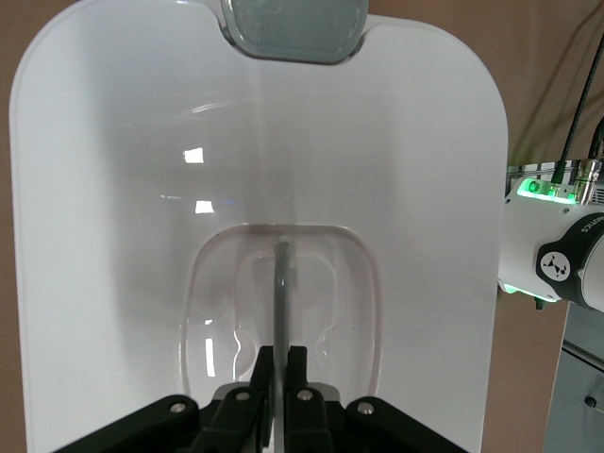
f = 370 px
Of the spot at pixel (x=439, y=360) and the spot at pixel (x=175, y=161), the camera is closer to the spot at pixel (x=175, y=161).
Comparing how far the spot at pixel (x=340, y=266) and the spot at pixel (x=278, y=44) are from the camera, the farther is the spot at pixel (x=340, y=266).
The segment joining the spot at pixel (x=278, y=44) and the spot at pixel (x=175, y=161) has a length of 7.2cm.
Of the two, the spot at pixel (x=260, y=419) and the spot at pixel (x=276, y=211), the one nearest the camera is the spot at pixel (x=260, y=419).
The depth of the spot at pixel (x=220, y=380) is 18.9cm.
